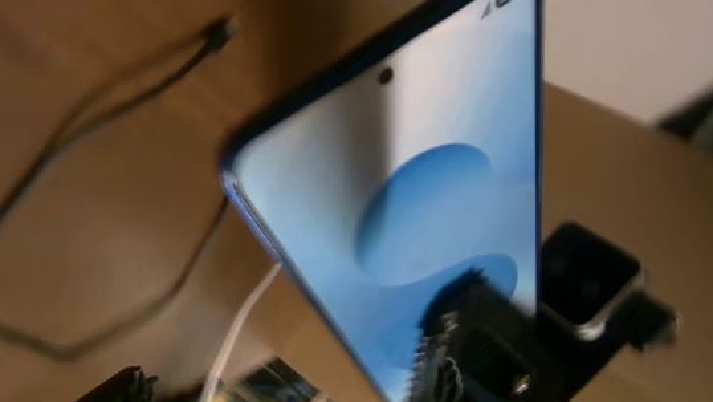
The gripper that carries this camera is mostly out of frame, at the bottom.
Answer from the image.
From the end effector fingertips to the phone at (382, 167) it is 0.05 meters.
